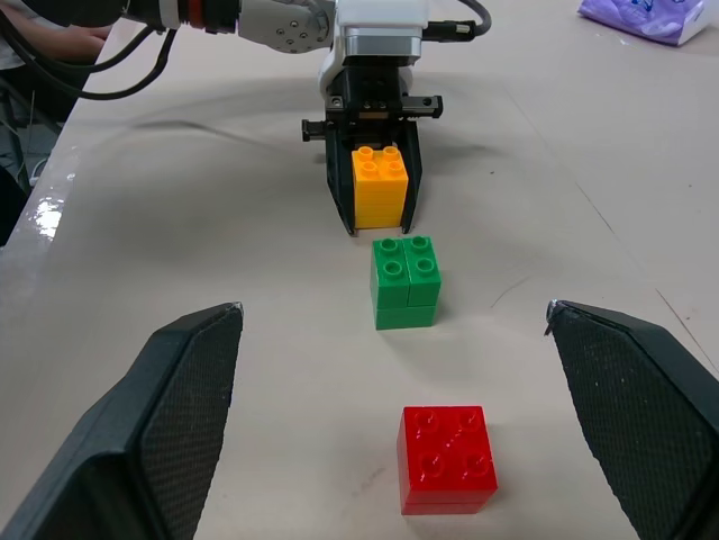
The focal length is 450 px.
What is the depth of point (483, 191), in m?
0.305
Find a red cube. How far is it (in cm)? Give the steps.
Pixel: (448, 456)
Edge pixels: (446, 407), (448, 515)
Size in pixels = sqrt((448 - 446)^2 + (515 - 407)^2) = 108 px
Actual size ≈ 4.0 cm
Depth = focal length * actual size / size in pixels = 450 * 4.0 / 108 = 16.7 cm
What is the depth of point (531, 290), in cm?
24.8
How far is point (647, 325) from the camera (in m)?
0.077
